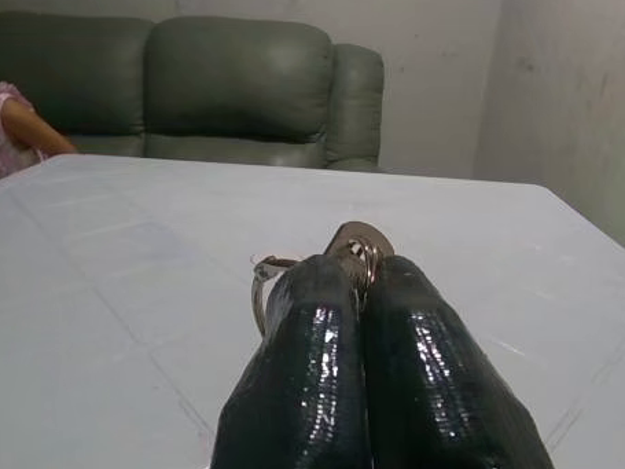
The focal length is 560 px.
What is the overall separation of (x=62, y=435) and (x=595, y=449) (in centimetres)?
29.1

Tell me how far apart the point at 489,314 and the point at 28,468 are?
0.348 m

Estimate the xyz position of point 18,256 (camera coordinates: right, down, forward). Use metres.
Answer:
(-0.263, 0.020, 0.496)

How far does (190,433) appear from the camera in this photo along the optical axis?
0.971ft

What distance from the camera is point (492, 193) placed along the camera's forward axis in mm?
832

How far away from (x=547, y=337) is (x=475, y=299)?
0.231 feet

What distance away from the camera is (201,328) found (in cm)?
40.1

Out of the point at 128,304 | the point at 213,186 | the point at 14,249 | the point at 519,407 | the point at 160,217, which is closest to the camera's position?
the point at 519,407

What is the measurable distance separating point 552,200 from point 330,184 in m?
0.326

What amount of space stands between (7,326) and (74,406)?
0.113 meters

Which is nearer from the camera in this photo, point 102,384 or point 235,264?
point 102,384

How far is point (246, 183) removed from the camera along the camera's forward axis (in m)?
0.825

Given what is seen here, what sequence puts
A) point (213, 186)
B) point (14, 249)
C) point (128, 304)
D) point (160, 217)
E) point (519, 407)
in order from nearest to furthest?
point (519, 407) → point (128, 304) → point (14, 249) → point (160, 217) → point (213, 186)

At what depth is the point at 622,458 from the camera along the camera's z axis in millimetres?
306

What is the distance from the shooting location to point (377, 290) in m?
0.084

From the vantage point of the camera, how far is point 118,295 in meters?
0.440

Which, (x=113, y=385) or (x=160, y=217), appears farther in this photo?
(x=160, y=217)

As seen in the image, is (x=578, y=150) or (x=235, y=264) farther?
(x=578, y=150)

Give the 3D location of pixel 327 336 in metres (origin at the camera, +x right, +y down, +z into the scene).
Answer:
(0.002, 0.013, 0.069)

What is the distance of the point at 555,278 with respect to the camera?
0.542m

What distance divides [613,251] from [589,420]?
0.359 m

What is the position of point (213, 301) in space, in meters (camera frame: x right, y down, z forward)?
(-0.078, 0.054, 0.442)

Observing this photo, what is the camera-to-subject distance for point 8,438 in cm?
28.0
